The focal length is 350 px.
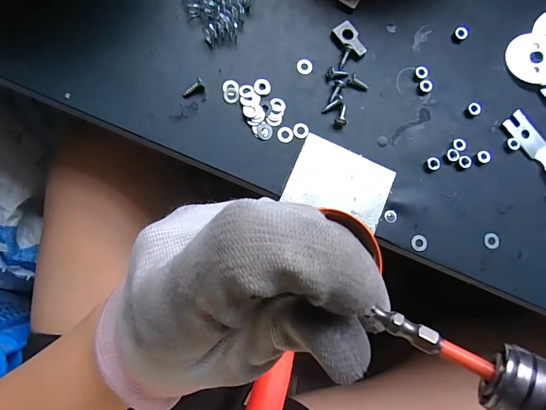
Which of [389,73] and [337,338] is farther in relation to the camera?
[389,73]

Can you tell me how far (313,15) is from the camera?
289 millimetres

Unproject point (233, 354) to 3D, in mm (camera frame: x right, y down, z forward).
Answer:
(-12, 47, 112)

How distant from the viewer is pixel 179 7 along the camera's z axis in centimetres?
27.5

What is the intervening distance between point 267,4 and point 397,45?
112 millimetres

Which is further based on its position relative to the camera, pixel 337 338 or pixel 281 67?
pixel 281 67

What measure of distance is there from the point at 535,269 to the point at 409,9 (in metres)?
0.233

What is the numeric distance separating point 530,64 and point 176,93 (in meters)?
0.292

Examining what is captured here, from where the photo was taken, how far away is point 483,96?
29.8 centimetres

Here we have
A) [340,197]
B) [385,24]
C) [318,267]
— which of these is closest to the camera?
[318,267]

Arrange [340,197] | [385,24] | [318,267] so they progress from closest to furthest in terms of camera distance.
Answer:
1. [318,267]
2. [340,197]
3. [385,24]

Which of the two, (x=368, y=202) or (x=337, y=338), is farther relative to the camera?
(x=368, y=202)

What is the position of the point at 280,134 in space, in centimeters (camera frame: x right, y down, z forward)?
(0.6, -5.4, 27.2)

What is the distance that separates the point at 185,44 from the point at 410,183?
0.677 ft

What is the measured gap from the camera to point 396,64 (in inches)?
11.50

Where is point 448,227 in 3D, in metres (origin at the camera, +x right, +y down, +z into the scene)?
(0.136, 0.018, 0.278)

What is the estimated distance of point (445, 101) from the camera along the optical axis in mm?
294

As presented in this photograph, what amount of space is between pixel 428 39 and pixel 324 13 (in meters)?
0.089

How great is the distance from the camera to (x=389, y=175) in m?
0.274

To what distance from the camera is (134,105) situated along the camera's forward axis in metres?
0.262

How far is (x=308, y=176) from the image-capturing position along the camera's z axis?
0.867ft

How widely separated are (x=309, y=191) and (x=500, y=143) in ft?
0.540

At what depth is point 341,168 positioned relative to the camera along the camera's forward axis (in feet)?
0.887
